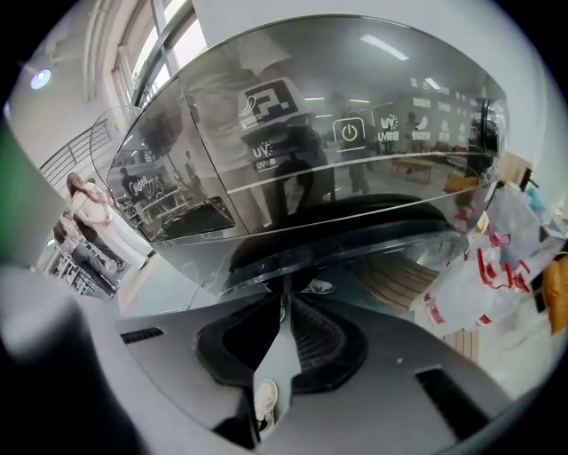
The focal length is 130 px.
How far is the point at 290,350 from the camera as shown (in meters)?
0.532

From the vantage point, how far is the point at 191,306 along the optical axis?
84.3 centimetres
